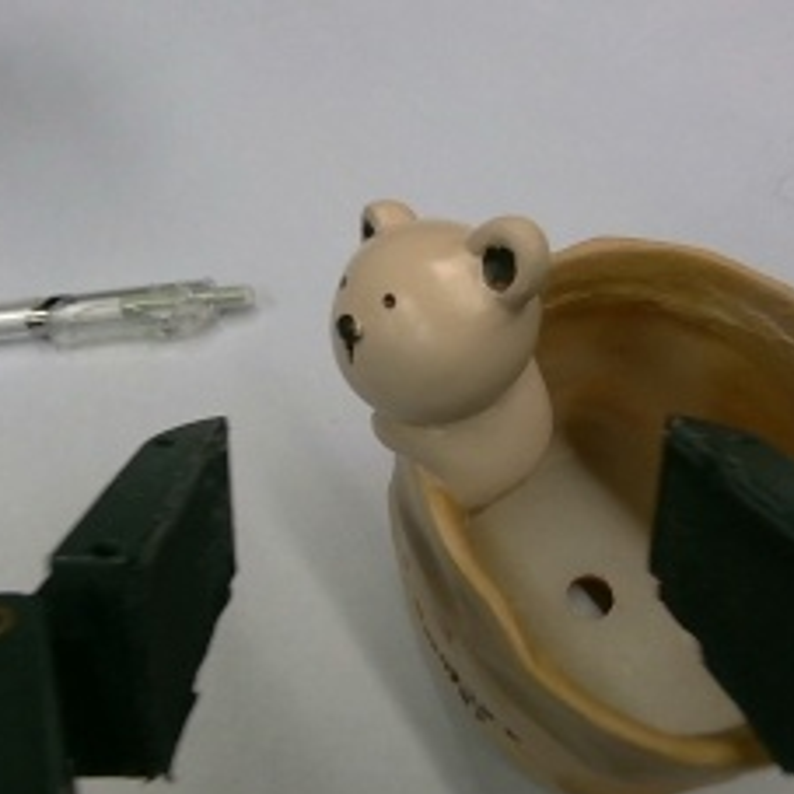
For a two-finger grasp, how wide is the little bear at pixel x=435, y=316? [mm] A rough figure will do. 24 mm
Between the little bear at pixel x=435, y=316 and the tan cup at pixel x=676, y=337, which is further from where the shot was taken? the tan cup
